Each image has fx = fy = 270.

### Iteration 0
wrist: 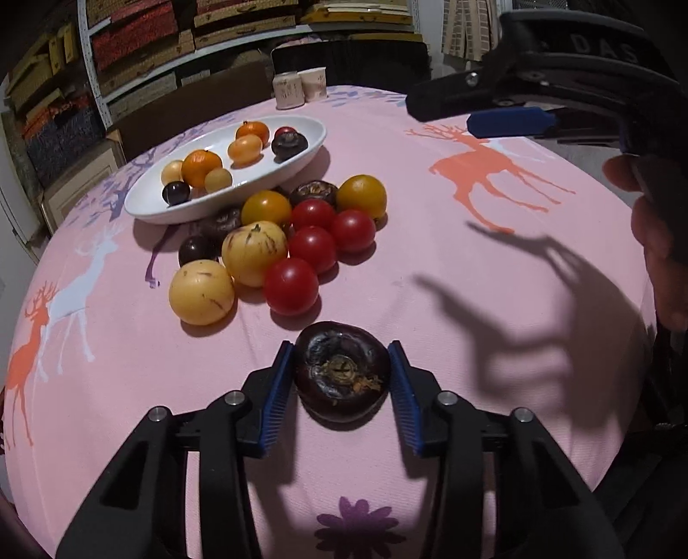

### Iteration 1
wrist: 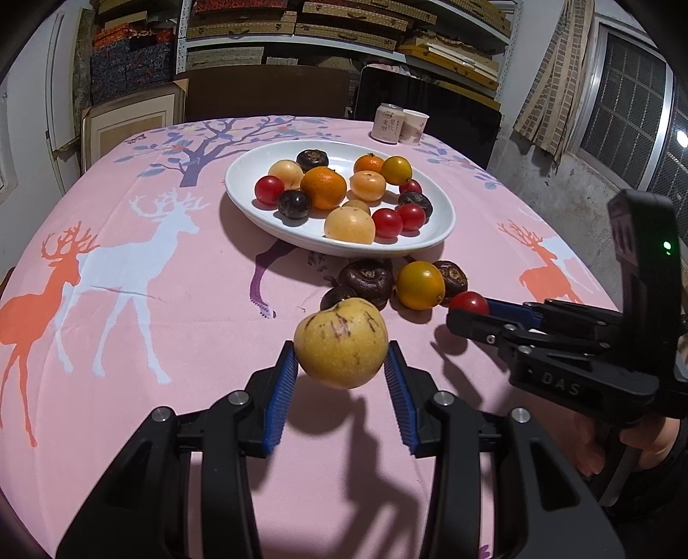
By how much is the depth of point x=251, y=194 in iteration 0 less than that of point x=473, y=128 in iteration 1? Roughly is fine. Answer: 110 cm
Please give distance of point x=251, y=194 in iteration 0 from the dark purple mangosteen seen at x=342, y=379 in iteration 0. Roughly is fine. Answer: 17 cm
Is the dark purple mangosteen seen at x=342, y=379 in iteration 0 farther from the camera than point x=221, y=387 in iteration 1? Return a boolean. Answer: false
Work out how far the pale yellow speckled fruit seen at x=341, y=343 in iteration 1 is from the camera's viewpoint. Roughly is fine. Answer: 10 cm
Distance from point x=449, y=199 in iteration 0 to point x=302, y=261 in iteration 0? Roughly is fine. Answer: 15 cm
